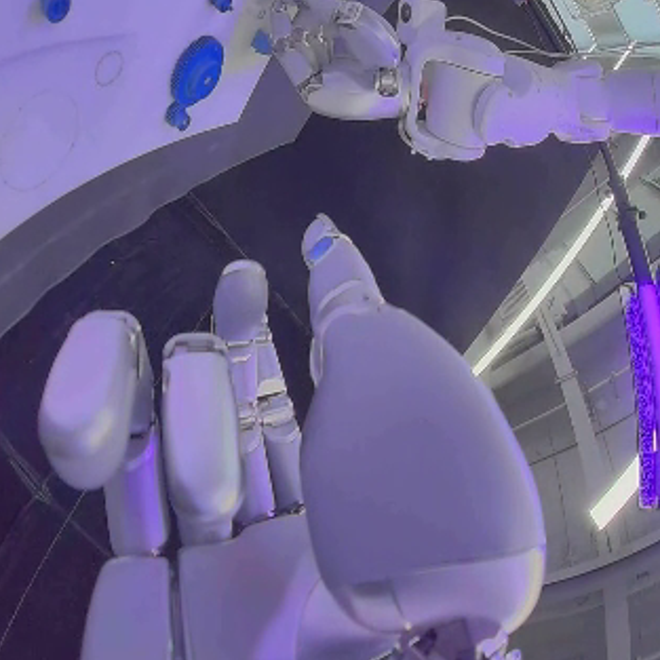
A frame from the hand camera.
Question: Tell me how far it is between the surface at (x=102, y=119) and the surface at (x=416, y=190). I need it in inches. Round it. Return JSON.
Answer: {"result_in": 44}

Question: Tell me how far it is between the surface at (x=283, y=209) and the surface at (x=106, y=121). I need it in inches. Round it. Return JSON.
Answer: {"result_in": 37}

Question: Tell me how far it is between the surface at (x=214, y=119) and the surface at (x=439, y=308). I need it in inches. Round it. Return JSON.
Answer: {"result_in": 47}

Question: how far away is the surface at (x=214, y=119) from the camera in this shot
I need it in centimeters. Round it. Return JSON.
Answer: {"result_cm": 33}

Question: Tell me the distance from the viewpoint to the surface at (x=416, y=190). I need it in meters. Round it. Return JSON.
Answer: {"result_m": 1.09}

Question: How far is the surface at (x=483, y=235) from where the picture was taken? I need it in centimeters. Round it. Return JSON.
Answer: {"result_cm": 117}

